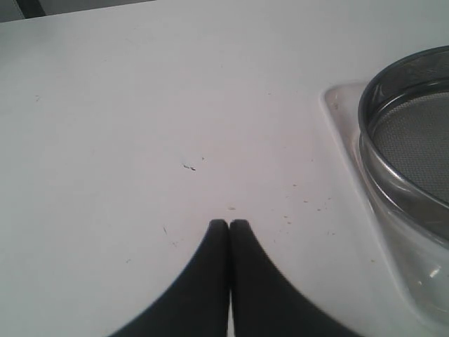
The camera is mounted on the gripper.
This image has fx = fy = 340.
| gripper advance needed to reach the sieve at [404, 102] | 23.0 cm |
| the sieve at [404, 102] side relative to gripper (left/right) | Right |
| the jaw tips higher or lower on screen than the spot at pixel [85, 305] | Higher |
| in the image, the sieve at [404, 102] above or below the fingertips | Above |
